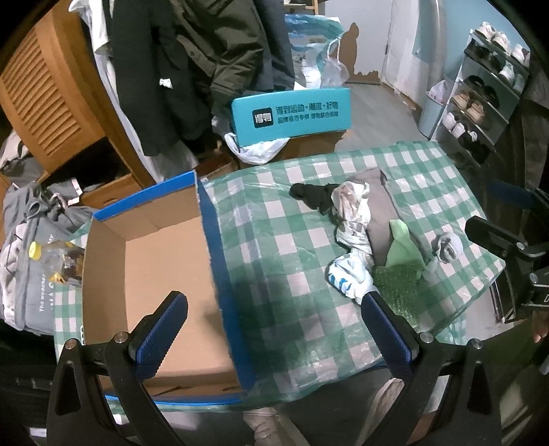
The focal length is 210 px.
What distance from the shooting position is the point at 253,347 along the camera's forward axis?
0.880ft

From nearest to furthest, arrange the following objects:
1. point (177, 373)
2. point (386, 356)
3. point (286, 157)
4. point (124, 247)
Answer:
1. point (386, 356)
2. point (177, 373)
3. point (124, 247)
4. point (286, 157)

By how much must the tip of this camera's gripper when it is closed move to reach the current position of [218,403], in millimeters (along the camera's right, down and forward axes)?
(-54, 133, 18)

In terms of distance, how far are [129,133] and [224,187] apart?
1.484ft

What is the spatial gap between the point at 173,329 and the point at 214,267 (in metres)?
0.149

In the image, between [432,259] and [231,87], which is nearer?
[432,259]

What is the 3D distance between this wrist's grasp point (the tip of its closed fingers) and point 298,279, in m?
0.192

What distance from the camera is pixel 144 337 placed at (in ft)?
0.207

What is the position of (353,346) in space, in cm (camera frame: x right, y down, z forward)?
(11.7, 16.7, 25.6)

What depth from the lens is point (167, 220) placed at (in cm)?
36.2

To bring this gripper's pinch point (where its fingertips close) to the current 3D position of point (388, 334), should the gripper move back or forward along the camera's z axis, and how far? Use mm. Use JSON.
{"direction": "back", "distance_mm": 59}

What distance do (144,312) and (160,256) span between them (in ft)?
0.363

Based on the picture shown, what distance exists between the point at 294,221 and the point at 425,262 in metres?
0.269

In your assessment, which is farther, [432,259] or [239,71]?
[239,71]

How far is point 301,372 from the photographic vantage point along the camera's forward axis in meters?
0.241

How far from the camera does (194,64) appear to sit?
41.1 cm

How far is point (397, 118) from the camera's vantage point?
1.128 meters

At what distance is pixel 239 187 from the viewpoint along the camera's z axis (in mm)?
391

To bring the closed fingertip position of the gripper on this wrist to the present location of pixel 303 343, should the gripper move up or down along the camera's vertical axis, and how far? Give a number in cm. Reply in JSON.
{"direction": "down", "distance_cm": 12.3}

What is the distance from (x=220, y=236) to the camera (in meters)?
0.356

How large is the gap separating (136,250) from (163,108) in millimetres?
384

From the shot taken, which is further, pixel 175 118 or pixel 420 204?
pixel 175 118

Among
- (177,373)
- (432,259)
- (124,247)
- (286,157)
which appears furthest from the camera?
(286,157)

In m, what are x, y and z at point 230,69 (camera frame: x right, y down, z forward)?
(-0.102, -0.387, 0.387)

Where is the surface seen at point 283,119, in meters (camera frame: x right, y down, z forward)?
(0.027, -0.298, 0.505)

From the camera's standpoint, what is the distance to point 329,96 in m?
0.487

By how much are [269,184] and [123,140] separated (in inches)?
24.70
